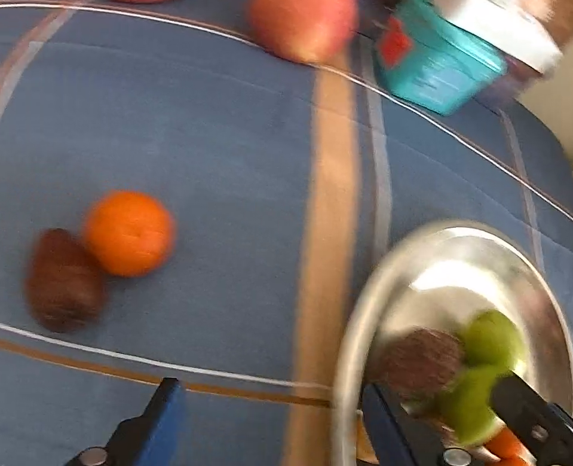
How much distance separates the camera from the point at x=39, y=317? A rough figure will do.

5 inches.

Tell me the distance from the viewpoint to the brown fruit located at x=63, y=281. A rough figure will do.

5 inches.

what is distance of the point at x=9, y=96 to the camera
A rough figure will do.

6 inches.

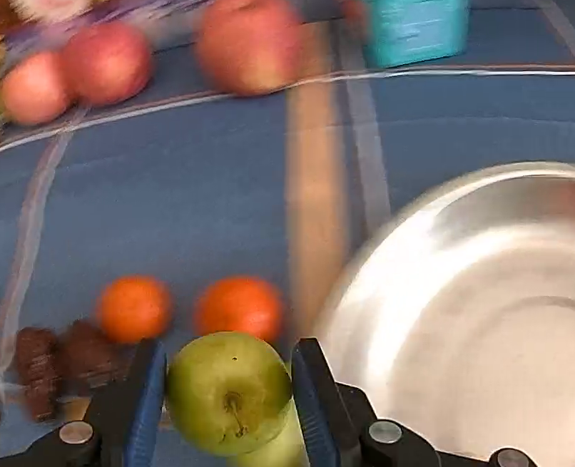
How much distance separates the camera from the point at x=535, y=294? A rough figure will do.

8 inches.

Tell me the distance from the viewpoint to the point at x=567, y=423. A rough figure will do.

6 inches.

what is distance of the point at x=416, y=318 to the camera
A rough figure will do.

8 inches.

